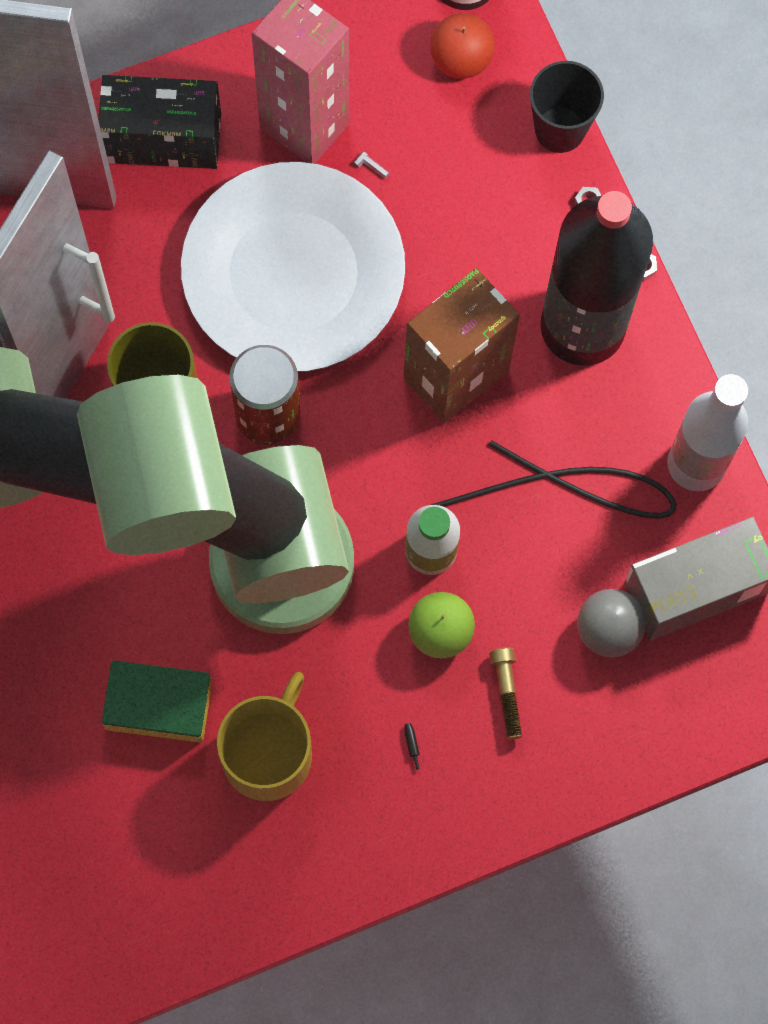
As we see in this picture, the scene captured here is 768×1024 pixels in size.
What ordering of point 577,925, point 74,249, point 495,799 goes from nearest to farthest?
point 74,249 < point 495,799 < point 577,925

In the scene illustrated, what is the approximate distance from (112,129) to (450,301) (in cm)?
40.9

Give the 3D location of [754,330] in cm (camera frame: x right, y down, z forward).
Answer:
(48.4, -23.7, 316.4)

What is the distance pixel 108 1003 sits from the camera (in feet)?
7.521

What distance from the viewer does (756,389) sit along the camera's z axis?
3.142 meters

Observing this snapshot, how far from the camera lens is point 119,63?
3.040m

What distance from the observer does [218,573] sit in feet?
7.777

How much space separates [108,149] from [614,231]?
22.97 inches

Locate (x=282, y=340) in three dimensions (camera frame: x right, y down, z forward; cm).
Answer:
(-10.3, -17.4, 246.5)

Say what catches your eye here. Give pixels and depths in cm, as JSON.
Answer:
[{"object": "ball", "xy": [611, 623], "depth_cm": 233.0}]

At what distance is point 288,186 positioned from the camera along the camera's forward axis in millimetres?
2505

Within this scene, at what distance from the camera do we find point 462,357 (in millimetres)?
2296

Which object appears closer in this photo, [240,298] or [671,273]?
[240,298]

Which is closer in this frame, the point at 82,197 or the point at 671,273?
the point at 82,197

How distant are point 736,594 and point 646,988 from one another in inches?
30.62

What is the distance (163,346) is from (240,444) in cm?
12.5

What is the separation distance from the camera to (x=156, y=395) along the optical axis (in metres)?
1.964

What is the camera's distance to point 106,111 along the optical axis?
245.4cm
